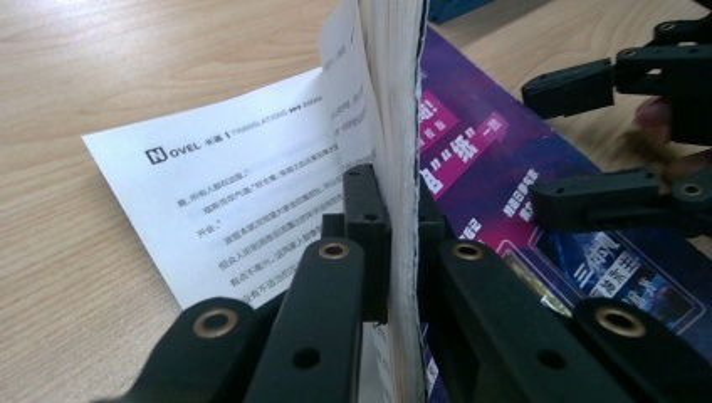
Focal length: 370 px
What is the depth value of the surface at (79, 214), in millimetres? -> 128 mm
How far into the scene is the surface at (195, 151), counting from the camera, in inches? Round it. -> 6 in
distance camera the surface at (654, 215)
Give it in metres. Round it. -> 0.12 m
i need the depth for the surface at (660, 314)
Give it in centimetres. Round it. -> 14 cm
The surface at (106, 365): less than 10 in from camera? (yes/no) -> yes
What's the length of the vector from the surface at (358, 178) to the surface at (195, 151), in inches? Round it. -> 3 in
